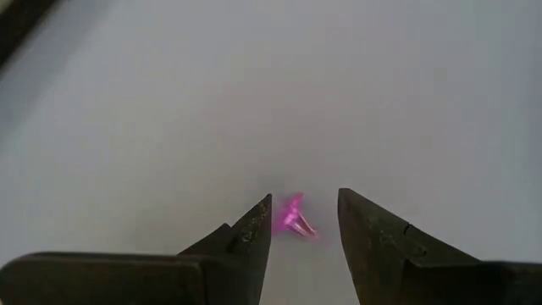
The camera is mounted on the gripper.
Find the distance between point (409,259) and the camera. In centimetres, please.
Looks like 5.8 cm.
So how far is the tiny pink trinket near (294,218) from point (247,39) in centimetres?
Estimated: 9.8 cm.
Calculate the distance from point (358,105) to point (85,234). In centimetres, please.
That's roughly 14.8 cm.
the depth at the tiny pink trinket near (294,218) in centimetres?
The camera is 13.1 cm from the tiny pink trinket near (294,218).
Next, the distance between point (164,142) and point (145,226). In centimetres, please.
Close to 4.1 cm.
